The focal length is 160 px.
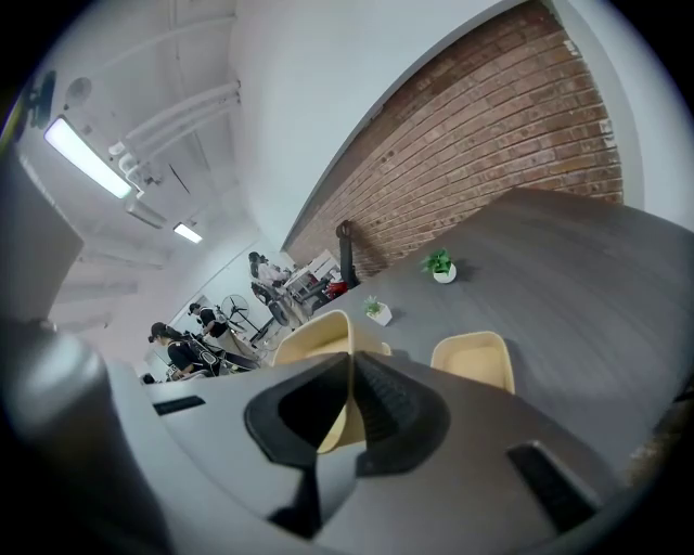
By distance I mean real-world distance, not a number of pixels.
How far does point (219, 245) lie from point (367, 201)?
4.43 metres

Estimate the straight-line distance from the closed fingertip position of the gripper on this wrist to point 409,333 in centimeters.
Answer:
31.8

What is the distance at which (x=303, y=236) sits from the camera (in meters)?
2.81

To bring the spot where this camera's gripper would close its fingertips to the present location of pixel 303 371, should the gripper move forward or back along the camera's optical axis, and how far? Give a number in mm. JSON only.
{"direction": "back", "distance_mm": 34}

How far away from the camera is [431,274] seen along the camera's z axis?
1.632 feet

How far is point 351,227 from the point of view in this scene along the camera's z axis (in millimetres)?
1650

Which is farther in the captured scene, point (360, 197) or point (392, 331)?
point (360, 197)

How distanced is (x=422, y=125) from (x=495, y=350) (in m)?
0.96

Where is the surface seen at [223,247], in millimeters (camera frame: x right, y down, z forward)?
(-3485, -647, 3736)

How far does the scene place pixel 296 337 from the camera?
19.7 centimetres

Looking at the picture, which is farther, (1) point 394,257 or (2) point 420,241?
(1) point 394,257

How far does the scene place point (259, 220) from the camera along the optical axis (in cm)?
369.4

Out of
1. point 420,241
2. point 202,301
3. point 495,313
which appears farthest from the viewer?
point 202,301

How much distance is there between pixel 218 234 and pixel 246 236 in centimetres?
78.8

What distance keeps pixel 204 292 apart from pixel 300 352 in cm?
506.2

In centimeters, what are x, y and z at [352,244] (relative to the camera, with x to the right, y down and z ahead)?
(0.3, -31.5, 187.2)

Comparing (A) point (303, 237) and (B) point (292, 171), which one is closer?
(B) point (292, 171)

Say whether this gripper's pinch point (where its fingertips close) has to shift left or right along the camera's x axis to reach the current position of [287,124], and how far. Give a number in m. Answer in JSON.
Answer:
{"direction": "left", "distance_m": 0.500}

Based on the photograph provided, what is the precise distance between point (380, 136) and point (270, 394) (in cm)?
115.0

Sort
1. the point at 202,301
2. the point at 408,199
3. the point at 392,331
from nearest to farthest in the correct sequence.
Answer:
the point at 392,331
the point at 408,199
the point at 202,301

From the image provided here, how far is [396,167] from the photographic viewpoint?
893 mm

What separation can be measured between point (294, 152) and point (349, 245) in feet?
3.15

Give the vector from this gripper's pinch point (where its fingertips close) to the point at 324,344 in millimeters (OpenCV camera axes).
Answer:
(-28, 37, 85)

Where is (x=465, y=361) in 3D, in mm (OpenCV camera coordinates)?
(196, 157, 230)

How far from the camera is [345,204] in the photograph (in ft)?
4.81

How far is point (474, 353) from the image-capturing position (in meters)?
0.23

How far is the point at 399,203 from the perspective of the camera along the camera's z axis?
1074mm
